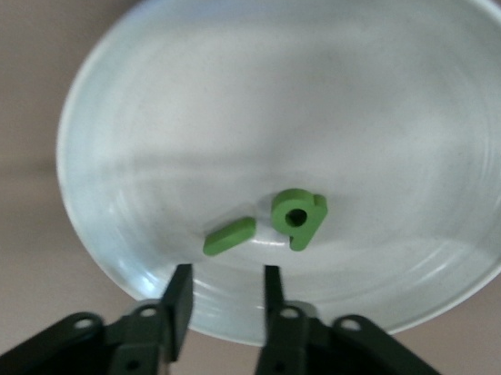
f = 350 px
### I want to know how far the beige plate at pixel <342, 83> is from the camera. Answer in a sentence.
The z-distance from the camera to the beige plate at pixel <342, 83> is 13.8 cm.

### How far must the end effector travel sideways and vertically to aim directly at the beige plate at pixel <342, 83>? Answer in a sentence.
Aiming the tool tip at the beige plate at pixel <342, 83> without moving forward requires 4.6 cm to the right and 9.1 cm up.

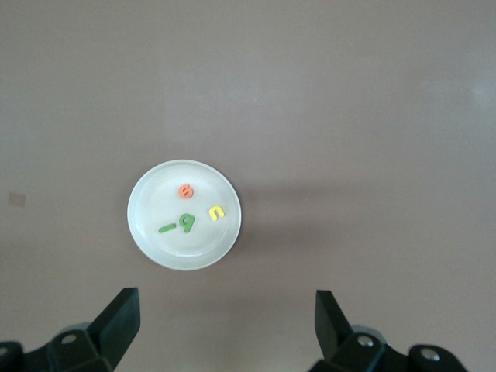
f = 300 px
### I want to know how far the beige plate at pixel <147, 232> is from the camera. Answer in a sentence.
The z-distance from the camera to the beige plate at pixel <147, 232> is 54.3 cm.

